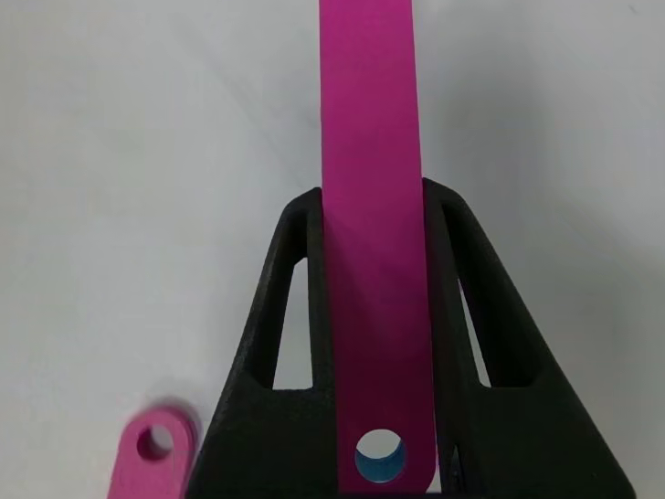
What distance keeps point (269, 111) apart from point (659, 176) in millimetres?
112

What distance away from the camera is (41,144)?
17.3 cm

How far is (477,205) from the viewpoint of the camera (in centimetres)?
16.6

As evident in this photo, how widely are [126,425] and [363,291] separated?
0.08 meters

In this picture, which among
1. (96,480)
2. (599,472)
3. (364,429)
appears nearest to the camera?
(599,472)

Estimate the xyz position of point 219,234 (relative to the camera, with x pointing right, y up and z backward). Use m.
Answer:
(-0.032, 0.004, -0.166)

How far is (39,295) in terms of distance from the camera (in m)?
0.16

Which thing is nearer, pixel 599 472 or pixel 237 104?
pixel 599 472

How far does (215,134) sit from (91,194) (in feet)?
0.13

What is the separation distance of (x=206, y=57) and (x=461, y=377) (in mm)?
130

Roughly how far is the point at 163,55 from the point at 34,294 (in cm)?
7.9

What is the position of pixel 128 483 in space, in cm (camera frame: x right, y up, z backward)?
(-5.1, -5.8, -14.8)

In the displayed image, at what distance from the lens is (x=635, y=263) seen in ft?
0.53

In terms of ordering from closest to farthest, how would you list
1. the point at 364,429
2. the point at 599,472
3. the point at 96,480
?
the point at 599,472, the point at 364,429, the point at 96,480

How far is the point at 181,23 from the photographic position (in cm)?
17.9

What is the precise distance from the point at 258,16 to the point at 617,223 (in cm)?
12.0

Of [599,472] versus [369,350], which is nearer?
[599,472]

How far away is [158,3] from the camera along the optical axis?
0.18m

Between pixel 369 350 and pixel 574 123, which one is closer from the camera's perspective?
pixel 369 350

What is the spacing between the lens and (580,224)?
164 mm

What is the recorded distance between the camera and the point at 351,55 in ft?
0.41

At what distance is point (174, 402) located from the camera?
0.16 metres

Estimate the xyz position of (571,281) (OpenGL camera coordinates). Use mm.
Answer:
(64, -9, -161)
